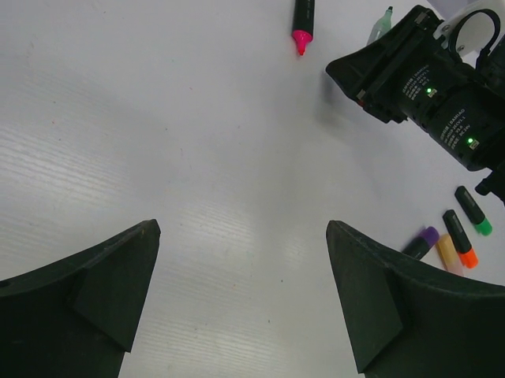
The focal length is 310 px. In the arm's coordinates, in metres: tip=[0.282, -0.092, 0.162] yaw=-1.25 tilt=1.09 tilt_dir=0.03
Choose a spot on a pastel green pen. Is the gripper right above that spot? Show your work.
Pastel green pen: pixel (379, 27)
Going straight down, the gripper lands at: (167, 229)
Offset right in the picture ≈ 0.212 m
Offset up in the picture ≈ 0.226 m
Picture right, in the arm's axes = (cos(yaw), sin(yaw)) = (cos(-1.25), sin(-1.25)) = (0.315, -0.949)
Picture up, in the arm's axes = (-sin(yaw), cos(yaw)) = (0.949, 0.315)
Move = offset right * picture right + offset up * picture up = 0.212 * (0.315, -0.949) + 0.226 * (0.949, 0.315) = (0.281, -0.130) m
New position = tip + move = (0.282, -0.092) + (0.281, -0.130) = (0.563, -0.222) m
Distance to move = sqrt(0.281^2 + (-0.130)^2) = 0.310 m
Lined up (within 0.02 m)? 0.310 >= 0.02, so no
